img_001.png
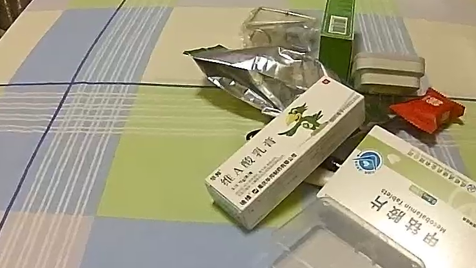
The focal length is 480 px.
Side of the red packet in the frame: right.
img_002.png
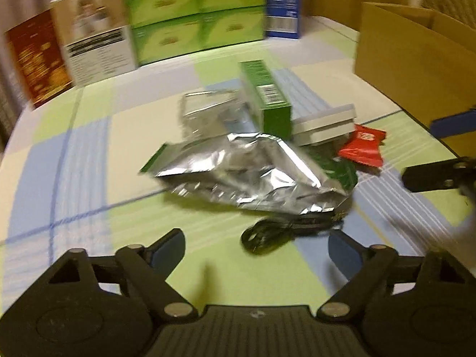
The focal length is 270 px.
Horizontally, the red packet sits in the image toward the right.
